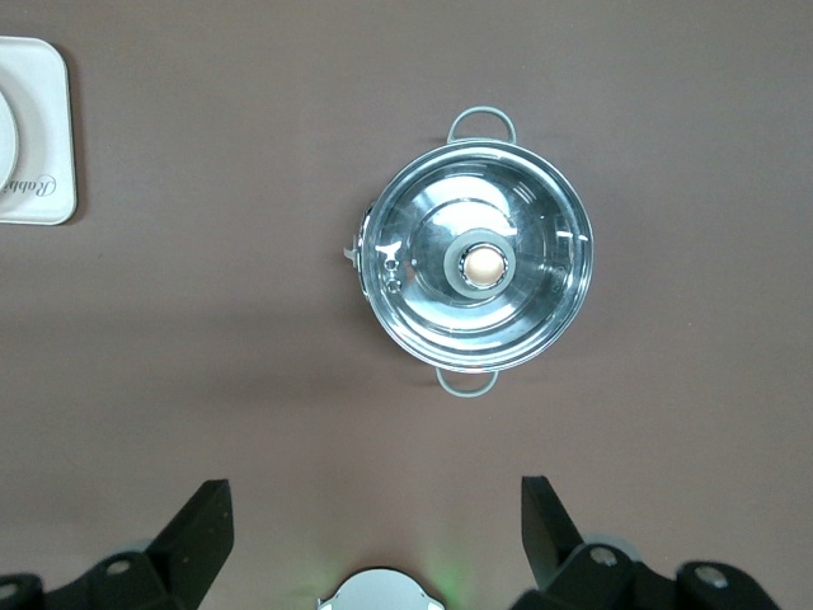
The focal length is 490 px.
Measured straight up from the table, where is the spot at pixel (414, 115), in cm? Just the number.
0.0
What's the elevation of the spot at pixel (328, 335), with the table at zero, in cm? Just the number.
0.0
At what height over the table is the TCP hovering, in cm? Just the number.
49.2
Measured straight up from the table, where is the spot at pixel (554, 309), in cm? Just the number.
10.2
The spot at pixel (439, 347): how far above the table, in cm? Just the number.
10.6
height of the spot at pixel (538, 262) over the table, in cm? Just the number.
7.0
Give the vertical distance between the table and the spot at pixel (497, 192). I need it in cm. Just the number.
5.1
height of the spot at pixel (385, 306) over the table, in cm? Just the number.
11.0
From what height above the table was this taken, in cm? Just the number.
64.2
